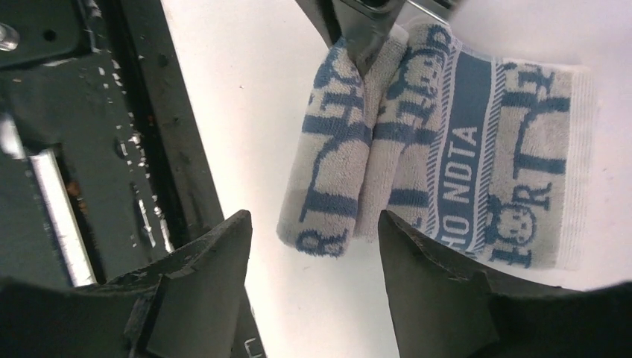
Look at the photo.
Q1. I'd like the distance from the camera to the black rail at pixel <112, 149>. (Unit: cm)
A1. 18.4 cm.

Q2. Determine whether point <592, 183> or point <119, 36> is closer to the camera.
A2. Point <119, 36>.

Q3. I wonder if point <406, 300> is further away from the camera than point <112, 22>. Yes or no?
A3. No.

